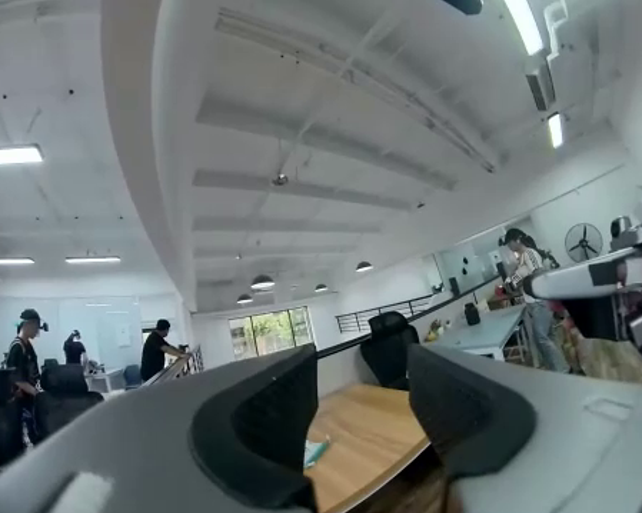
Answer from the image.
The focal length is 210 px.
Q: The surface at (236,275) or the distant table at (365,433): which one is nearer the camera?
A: The distant table at (365,433).
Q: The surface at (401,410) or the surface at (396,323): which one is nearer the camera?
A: The surface at (401,410).
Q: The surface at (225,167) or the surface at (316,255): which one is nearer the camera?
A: The surface at (225,167).
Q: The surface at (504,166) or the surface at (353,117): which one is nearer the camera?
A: The surface at (353,117).
